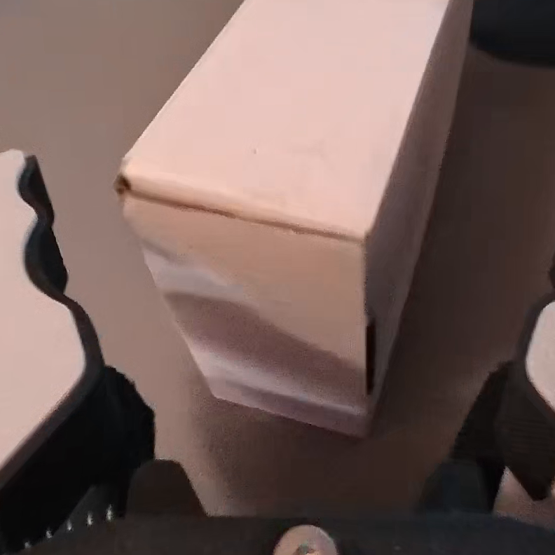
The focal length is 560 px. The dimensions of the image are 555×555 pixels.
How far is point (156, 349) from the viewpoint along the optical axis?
0.21 metres

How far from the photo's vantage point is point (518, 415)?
0.07 metres

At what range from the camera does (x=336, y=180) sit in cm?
10.3

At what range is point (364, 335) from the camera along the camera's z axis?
12.5cm

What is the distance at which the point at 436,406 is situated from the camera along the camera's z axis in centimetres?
18.7

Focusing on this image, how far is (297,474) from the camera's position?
182 mm
